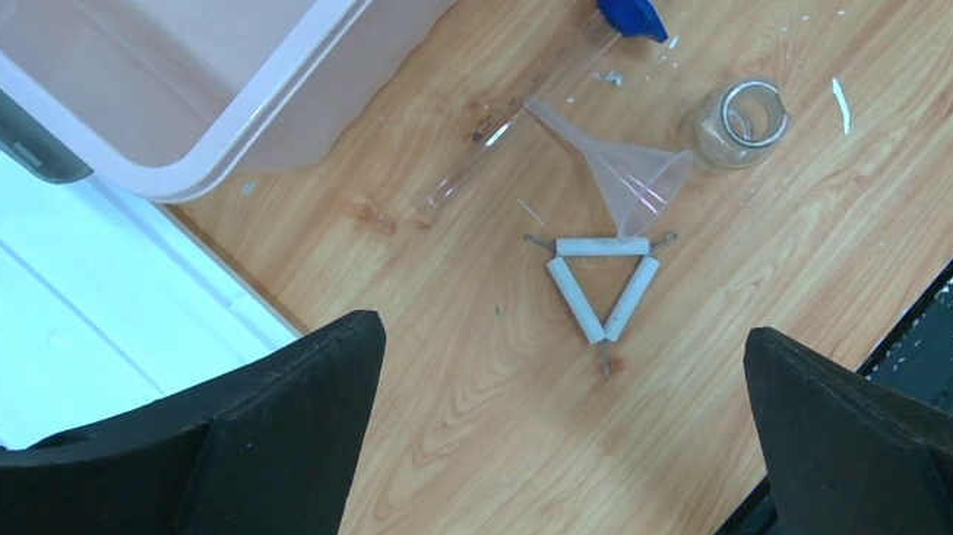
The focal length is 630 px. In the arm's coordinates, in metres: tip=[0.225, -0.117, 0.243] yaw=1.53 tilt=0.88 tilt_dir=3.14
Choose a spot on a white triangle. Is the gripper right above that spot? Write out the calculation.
White triangle: at (604, 278)
Where the gripper would land: (583, 286)
Gap right in the picture ≈ 0.012 m
Gap up in the picture ≈ 0.004 m
Picture right, in the arm's axes = (cos(yaw), sin(yaw)) = (cos(1.53), sin(1.53)) = (0.041, 0.999)
Picture up, in the arm's axes = (-sin(yaw), cos(yaw)) = (-0.999, 0.041)
Move = gap right × picture right + gap up × picture up = 0.012 × (0.041, 0.999) + 0.004 × (-0.999, 0.041) = (-0.004, 0.012) m
New position = tip + move = (0.225, -0.117) + (-0.004, 0.012) = (0.221, -0.105) m
Distance to move = √((-0.004)² + 0.012²) = 0.013 m
Lined up (within 0.02 m)? 0.013 < 0.02, so yes
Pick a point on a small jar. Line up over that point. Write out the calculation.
Small jar: at (740, 123)
Where the gripper would land: (583, 286)
Gap right in the picture ≈ 0.076 m
Gap up in the picture ≈ 0.082 m
Picture right, in the arm's axes = (cos(yaw), sin(yaw)) = (cos(1.53), sin(1.53)) = (0.041, 0.999)
Picture up, in the arm's axes = (-sin(yaw), cos(yaw)) = (-0.999, 0.041)
Move = gap right × picture right + gap up × picture up = 0.076 × (0.041, 0.999) + 0.082 × (-0.999, 0.041) = (-0.079, 0.079) m
New position = tip + move = (0.225, -0.117) + (-0.079, 0.079) = (0.146, -0.038) m
Distance to move = √((-0.079)² + 0.079²) = 0.112 m
Lined up to begin with (within 0.02 m)? 0.112 ≥ 0.02, so no
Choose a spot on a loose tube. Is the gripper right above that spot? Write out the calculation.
Loose tube: at (510, 130)
Where the gripper would land: (583, 286)
Gap right in the picture ≈ -0.045 m
Gap up in the picture ≈ 0.092 m
Picture right, in the arm's axes = (cos(yaw), sin(yaw)) = (cos(1.53), sin(1.53)) = (0.041, 0.999)
Picture up, in the arm's axes = (-sin(yaw), cos(yaw)) = (-0.999, 0.041)
Move = gap right × picture right + gap up × picture up = -0.045 × (0.041, 0.999) + 0.092 × (-0.999, 0.041) = (-0.094, -0.041) m
New position = tip + move = (0.225, -0.117) + (-0.094, -0.041) = (0.131, -0.158) m
Distance to move = √((-0.094)² + (-0.041)²) = 0.103 m
Lined up (within 0.02 m)? 0.103 ≥ 0.02, so no
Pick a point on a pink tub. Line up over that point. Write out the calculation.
Pink tub: at (198, 27)
Where the gripper would land: (583, 286)
Gap right in the picture ≈ -0.237 m
Gap up in the picture ≈ 0.153 m
Picture right, in the arm's axes = (cos(yaw), sin(yaw)) = (cos(1.53), sin(1.53)) = (0.041, 0.999)
Picture up, in the arm's axes = (-sin(yaw), cos(yaw)) = (-0.999, 0.041)
Move = gap right × picture right + gap up × picture up = -0.237 × (0.041, 0.999) + 0.153 × (-0.999, 0.041) = (-0.163, -0.230) m
New position = tip + move = (0.225, -0.117) + (-0.163, -0.230) = (0.062, -0.347) m
Distance to move = √((-0.163)² + (-0.230)²) = 0.282 m
Lined up to begin with (within 0.02 m)? 0.282 ≥ 0.02, so no
